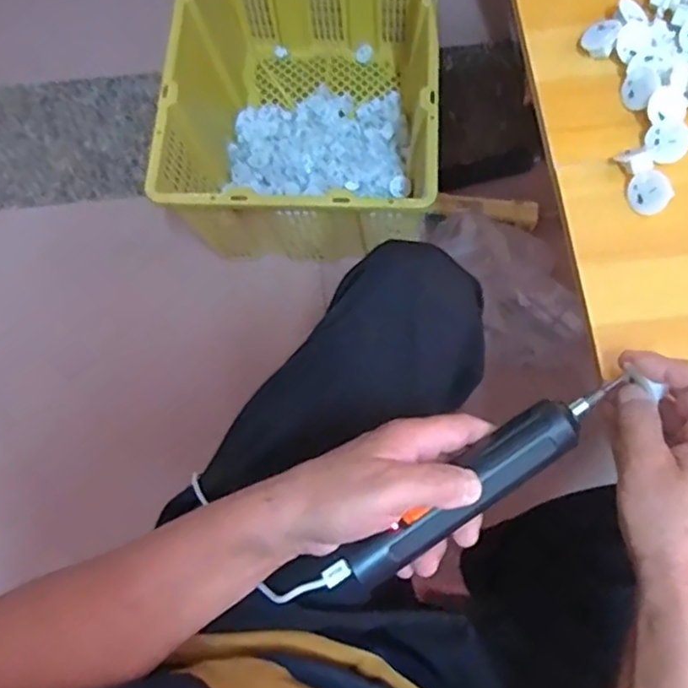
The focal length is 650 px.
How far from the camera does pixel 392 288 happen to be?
0.46 m

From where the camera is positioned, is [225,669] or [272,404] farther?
[272,404]

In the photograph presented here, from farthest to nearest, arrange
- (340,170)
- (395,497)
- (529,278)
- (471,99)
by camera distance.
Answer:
1. (471,99)
2. (340,170)
3. (529,278)
4. (395,497)

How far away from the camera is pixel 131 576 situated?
0.37 metres

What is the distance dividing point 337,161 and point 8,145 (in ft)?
1.80

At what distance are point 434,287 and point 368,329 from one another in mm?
56

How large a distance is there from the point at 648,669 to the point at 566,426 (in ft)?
0.45

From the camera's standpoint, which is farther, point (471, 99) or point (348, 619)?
point (471, 99)

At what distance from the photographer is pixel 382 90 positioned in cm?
109.8

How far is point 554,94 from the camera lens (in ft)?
1.66

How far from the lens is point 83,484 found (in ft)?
4.38

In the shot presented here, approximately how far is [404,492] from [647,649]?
0.16 m

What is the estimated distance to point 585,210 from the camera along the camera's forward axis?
473 millimetres

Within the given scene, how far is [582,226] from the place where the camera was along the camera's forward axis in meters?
0.47

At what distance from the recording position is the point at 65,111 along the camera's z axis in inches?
43.46

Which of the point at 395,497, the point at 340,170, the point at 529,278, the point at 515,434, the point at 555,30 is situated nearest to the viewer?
the point at 395,497

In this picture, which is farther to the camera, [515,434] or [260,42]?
[260,42]

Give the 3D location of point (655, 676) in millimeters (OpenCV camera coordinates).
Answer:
(166, 177, 339)

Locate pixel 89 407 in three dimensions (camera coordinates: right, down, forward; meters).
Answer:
(-0.477, 0.118, 1.285)

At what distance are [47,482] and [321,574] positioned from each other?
1.11 m

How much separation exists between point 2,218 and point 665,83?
39.44 inches

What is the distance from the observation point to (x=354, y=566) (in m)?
0.39

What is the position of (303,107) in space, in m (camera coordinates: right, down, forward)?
(-0.064, -0.392, 1.067)
